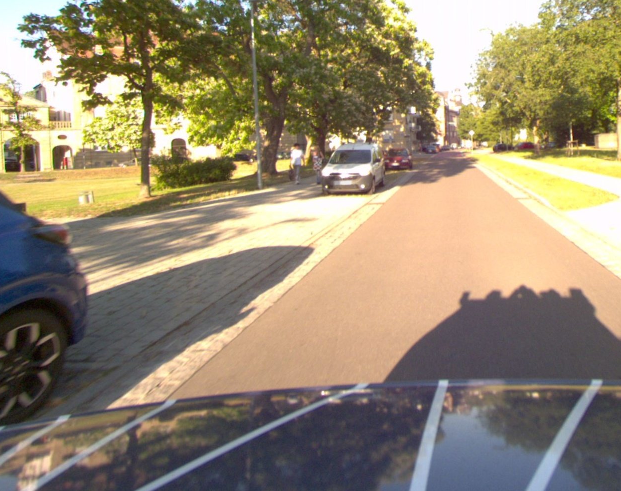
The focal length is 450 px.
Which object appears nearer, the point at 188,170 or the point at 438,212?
the point at 438,212

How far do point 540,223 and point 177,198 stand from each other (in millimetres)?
11224

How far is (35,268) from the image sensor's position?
11.7 feet

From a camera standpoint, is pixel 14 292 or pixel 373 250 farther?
pixel 373 250

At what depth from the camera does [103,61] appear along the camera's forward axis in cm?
1325

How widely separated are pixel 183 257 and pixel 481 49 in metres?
35.1

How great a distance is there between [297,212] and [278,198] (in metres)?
3.18

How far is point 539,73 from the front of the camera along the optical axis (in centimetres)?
1845

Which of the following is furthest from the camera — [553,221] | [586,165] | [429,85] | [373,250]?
[429,85]

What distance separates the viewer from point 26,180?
2117 inches

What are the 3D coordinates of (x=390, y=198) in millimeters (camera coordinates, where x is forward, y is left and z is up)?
(14974, -2669, 1477)

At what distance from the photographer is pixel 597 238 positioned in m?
7.02

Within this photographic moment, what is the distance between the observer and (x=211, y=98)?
81.1 feet

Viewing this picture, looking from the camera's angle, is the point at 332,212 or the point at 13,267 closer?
the point at 13,267

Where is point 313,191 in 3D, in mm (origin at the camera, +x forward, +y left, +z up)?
(17500, -223, 1968)

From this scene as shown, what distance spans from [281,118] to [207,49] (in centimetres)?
890

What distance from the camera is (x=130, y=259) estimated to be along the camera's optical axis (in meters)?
8.26

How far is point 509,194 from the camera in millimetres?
13423

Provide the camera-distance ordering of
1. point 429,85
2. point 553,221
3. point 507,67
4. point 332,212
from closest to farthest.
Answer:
point 553,221 → point 332,212 → point 507,67 → point 429,85

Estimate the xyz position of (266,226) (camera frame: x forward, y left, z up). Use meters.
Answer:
(10.63, 0.84, 0.43)

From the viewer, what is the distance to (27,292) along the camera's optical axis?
348 centimetres

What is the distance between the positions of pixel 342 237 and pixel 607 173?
42.9 feet

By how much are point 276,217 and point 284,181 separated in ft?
31.7
